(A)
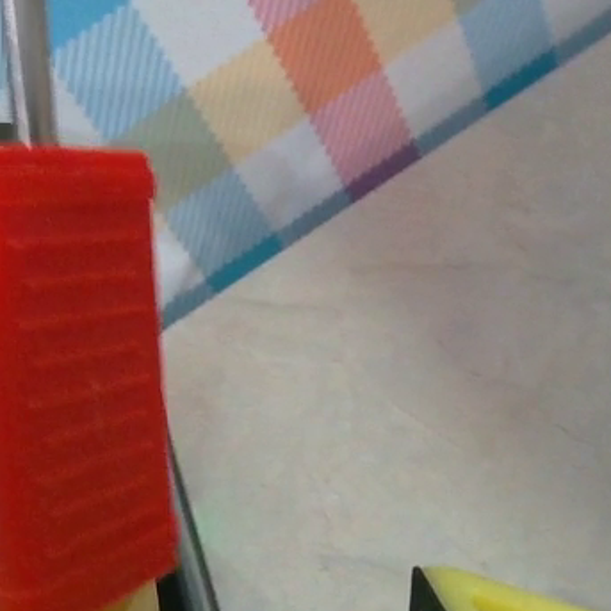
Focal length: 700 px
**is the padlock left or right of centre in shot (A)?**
Left

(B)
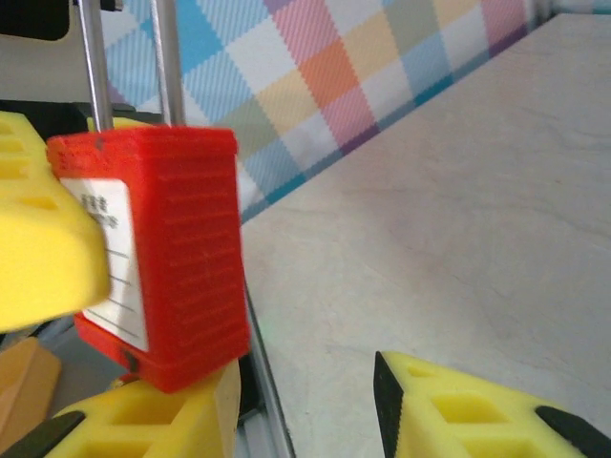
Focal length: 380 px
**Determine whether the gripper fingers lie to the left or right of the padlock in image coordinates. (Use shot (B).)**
Right

